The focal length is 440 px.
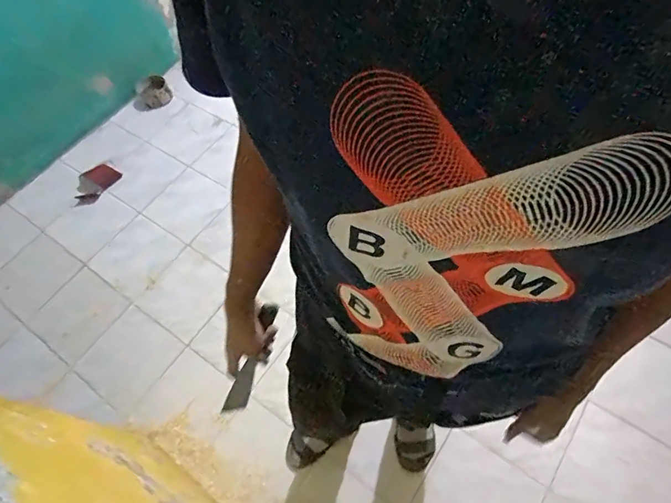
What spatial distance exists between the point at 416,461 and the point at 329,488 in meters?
0.267

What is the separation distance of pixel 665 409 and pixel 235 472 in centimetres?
133.0

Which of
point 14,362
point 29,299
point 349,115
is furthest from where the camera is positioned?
point 29,299

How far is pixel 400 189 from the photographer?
230mm

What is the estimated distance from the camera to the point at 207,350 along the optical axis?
4.803 ft

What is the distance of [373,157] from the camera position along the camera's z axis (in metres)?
0.221

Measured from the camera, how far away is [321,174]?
13.93 inches

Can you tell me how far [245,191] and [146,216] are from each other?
147.8 cm

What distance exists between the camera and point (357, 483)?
4.244 ft

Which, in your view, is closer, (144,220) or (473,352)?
(473,352)

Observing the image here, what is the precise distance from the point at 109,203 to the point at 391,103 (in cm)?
195.1

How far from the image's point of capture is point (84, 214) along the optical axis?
72.69 inches

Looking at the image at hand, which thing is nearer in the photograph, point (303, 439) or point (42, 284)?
point (303, 439)

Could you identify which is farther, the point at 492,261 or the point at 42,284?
the point at 42,284

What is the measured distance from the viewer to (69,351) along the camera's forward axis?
157.4cm

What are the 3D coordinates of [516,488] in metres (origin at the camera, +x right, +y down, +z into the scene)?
(0.526, 0.686, 1.267)

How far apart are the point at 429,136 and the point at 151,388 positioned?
4.913 ft

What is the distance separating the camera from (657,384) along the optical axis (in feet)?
4.557

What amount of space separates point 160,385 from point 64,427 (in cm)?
55.2

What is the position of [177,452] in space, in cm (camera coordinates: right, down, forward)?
(-48.5, 61.8, 134.4)

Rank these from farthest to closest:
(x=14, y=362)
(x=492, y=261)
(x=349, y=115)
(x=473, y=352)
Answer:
(x=14, y=362), (x=473, y=352), (x=492, y=261), (x=349, y=115)

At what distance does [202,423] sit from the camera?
1.404 meters

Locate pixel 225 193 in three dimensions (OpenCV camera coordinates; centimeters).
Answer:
(-46.0, -24.6, 184.4)
